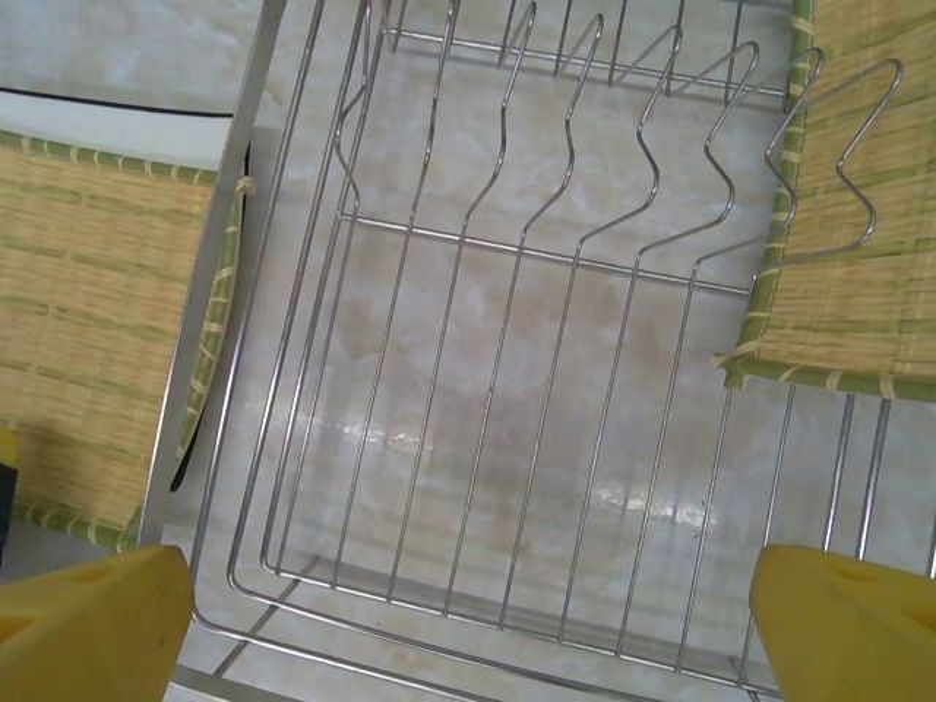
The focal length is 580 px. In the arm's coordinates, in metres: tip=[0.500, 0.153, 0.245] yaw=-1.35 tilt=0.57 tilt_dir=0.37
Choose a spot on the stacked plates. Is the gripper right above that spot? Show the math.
Stacked plates: pixel (103, 129)
Where the gripper would land: (507, 467)
Offset right in the image ≈ -0.236 m
Offset up in the image ≈ 0.199 m
Image right, in the arm's axes = (cos(yaw), sin(yaw)) = (cos(-1.35), sin(-1.35)) = (0.219, -0.976)
Image up, in the arm's axes = (-sin(yaw), cos(yaw)) = (0.976, 0.219)
Move = offset right × image right + offset up × image up = -0.236 × (0.219, -0.976) + 0.199 × (0.976, 0.219) = (0.143, 0.274) m
Goal = tip + move = (0.500, 0.153) + (0.143, 0.274) = (0.643, 0.427) m
Length of the move = √(0.143² + 0.274²) = 0.309 m
Lined up (within 0.02 m)? 0.309 ≥ 0.02, so no
